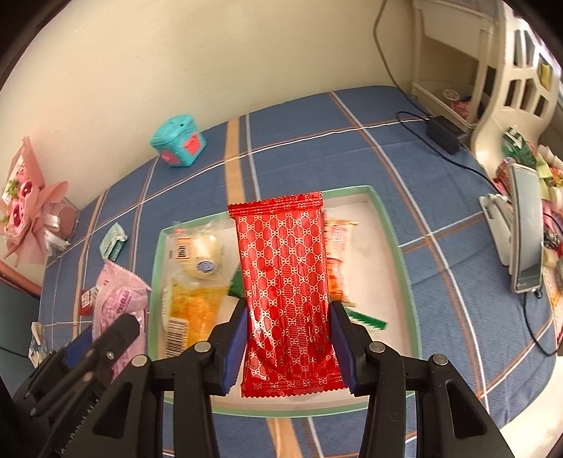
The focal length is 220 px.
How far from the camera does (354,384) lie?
60mm

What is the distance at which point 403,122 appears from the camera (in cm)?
33.5

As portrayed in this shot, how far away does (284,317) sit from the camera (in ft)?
0.357

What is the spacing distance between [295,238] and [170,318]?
0.200m

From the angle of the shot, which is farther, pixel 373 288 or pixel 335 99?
pixel 335 99

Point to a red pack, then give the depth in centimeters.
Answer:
(286, 281), 11.4 centimeters

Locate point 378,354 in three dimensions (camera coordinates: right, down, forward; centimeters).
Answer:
(3.7, 4.6, 6.7)

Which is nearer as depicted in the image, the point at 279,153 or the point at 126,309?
the point at 126,309

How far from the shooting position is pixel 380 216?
0.761 feet

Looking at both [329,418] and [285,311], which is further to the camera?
[329,418]

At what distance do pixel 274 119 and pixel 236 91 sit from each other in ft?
0.430

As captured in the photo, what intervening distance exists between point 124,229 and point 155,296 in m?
0.207

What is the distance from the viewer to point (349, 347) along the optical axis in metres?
0.075

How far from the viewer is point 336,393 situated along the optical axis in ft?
0.543

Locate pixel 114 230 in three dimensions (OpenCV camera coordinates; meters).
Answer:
(-0.320, -0.005, 0.332)

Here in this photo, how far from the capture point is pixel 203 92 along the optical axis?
40.7 cm

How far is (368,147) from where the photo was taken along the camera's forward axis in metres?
0.313

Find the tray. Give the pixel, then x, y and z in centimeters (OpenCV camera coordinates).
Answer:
(404,283), at (12.0, 5.0, 18.4)

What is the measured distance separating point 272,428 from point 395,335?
0.163 metres
